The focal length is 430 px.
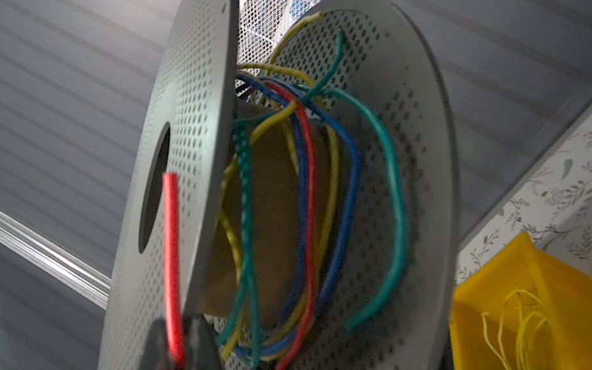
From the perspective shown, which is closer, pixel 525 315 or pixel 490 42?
pixel 525 315

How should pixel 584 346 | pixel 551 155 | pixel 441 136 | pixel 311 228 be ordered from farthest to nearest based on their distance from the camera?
pixel 551 155, pixel 584 346, pixel 311 228, pixel 441 136

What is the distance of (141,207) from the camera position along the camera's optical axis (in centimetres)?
22.0

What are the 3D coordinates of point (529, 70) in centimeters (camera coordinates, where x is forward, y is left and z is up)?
(64.6, -29.3, 14.8)

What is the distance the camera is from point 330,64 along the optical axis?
0.619 ft

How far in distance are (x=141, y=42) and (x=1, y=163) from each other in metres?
0.495

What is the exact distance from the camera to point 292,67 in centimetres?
22.8

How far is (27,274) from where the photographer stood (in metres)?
0.950

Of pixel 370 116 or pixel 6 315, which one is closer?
pixel 370 116

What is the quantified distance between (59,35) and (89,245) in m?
0.481

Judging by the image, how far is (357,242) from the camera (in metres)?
0.163

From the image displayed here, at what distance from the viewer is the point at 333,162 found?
0.562 ft

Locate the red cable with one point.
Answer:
(171,255)

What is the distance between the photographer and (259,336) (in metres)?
0.178

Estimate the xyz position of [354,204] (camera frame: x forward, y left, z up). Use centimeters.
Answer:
(16.5, -1.8, -0.5)

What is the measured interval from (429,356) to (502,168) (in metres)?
0.650

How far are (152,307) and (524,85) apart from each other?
629 mm

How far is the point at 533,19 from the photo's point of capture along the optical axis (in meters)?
0.608
